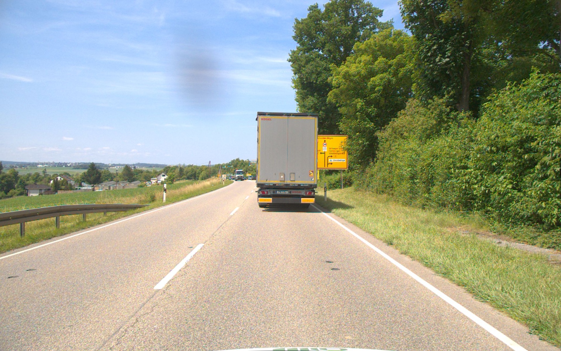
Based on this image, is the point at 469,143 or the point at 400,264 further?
the point at 469,143

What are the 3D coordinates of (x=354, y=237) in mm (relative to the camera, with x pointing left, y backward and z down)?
(-1756, -11932, 1561)

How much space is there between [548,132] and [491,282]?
6517 millimetres

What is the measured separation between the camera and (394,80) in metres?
33.8

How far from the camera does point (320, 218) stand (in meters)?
17.1

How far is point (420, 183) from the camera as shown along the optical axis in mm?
19248

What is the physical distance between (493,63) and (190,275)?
26.8 meters

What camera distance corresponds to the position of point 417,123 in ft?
71.1

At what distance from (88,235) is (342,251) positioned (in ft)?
24.1

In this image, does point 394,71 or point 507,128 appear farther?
point 394,71

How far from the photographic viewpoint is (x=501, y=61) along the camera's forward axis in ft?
88.5

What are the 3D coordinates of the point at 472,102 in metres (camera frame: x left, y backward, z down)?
(-9.54, -23.99, -3.38)

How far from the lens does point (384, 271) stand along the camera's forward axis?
7717 millimetres

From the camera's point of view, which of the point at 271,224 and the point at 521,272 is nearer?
the point at 521,272

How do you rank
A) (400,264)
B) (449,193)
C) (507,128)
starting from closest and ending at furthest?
1. (400,264)
2. (507,128)
3. (449,193)

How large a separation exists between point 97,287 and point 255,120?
1305 centimetres

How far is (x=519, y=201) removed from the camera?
39.4ft

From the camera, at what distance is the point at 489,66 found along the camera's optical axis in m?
25.4

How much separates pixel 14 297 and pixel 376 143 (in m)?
30.8

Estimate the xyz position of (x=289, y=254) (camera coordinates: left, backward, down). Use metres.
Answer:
(-0.08, -9.17, 1.52)

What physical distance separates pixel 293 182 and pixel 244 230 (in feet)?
20.4

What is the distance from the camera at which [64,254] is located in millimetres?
9716

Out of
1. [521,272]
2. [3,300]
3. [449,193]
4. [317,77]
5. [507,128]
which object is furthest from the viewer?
[317,77]
